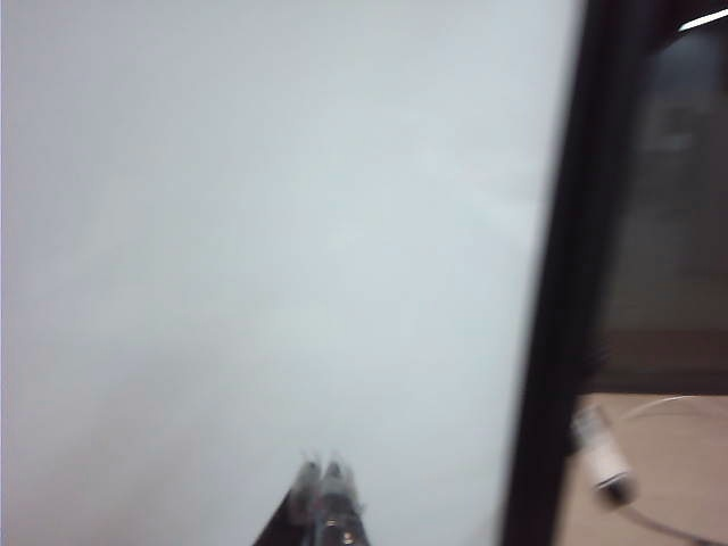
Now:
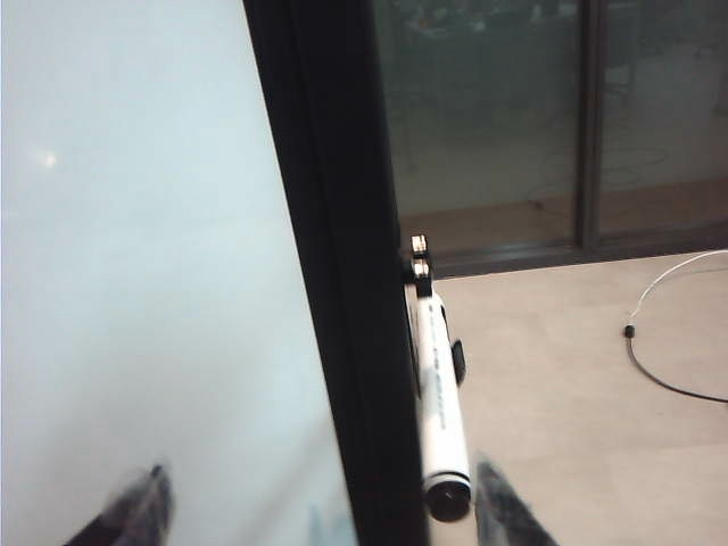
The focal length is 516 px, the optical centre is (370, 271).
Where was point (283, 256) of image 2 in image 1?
[515, 331]
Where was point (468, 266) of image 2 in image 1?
hidden
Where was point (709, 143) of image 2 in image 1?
[684, 293]
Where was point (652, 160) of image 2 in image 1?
[634, 301]
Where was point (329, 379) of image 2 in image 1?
[522, 414]
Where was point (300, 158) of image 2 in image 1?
[548, 278]
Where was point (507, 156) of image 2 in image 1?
hidden
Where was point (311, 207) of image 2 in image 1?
[546, 305]
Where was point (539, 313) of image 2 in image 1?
hidden
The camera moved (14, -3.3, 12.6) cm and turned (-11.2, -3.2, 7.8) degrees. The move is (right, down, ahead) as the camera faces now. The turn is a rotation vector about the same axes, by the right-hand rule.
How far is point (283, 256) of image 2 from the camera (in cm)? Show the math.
Same point in image 1: (515, 331)
Lens distortion: small
Without the rotation = (515, 331) rotated by (11.2, 3.2, -7.8) degrees = (547, 208)
Disparity in x = 547 - 283 = 264 px
Pixels from centre = 547 - 370 = 177 px
Depth = (focal length × move right - pixels from centre × move ahead) / disparity = (516 × 14 - 177 × 12.6) / 264 = (7224 - 2230.2) / 264 = 4993.8 / 264 = 18.9 cm
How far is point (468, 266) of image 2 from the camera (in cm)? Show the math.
Same point in image 1: hidden, so can't triangulate
Estimated depth ≈ 191.4 cm
